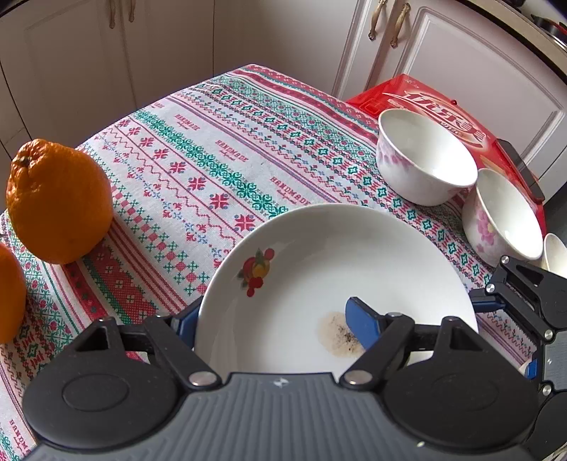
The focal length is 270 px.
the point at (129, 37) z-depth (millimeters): 519
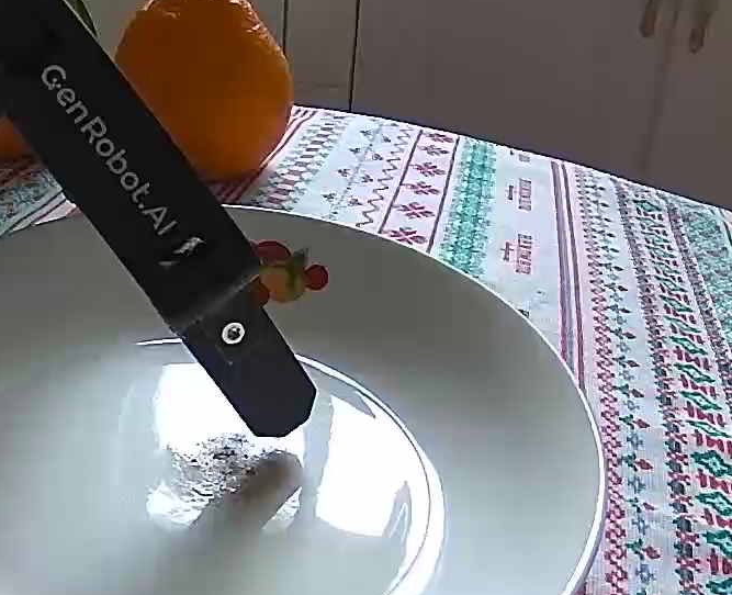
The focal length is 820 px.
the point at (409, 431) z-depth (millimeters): 189
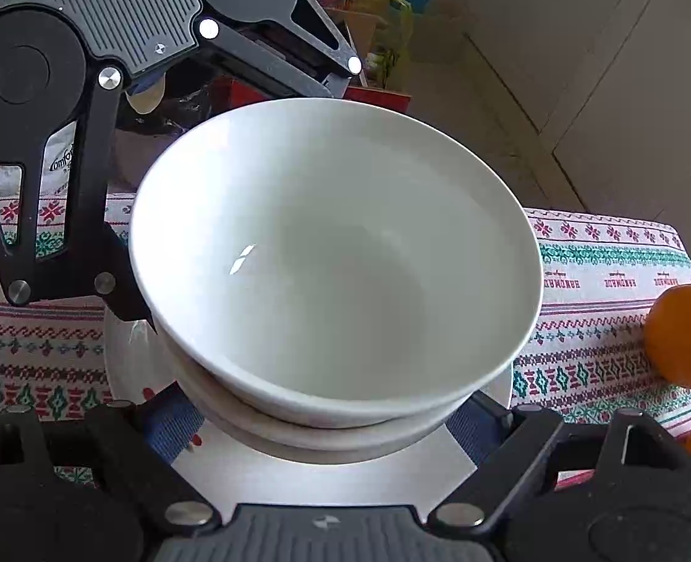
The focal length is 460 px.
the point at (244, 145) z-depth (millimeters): 133
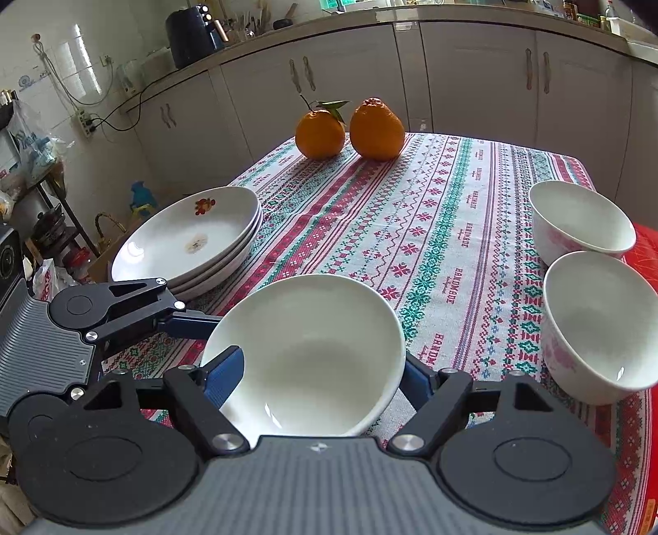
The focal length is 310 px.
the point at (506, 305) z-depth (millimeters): 203
